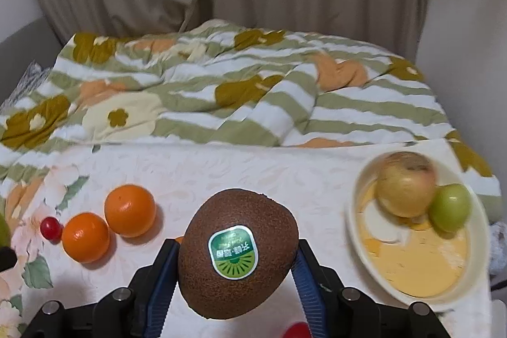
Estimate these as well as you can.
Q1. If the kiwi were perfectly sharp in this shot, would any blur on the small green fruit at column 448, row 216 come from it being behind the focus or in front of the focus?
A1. behind the focus

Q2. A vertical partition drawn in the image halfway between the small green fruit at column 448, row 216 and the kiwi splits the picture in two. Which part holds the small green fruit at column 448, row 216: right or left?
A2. right

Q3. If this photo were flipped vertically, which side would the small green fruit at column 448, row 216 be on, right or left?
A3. right

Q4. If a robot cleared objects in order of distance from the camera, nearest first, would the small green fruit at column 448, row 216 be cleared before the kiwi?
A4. no

